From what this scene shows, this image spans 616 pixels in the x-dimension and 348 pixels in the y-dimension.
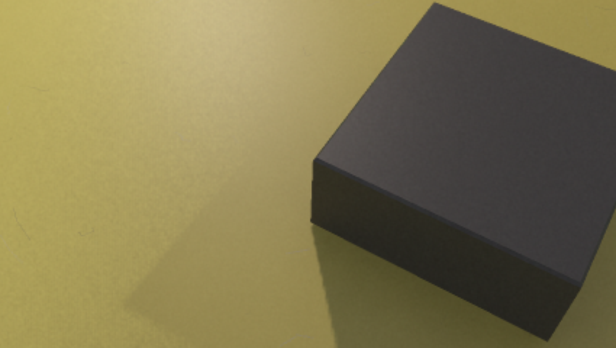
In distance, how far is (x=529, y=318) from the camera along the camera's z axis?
191 millimetres

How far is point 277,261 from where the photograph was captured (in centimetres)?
20.9

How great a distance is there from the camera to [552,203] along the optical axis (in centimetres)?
18.6

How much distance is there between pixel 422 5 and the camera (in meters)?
0.276

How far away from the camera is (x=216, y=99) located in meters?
0.245

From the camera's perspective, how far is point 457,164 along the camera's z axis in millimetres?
193

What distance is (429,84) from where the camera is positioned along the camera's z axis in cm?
21.0
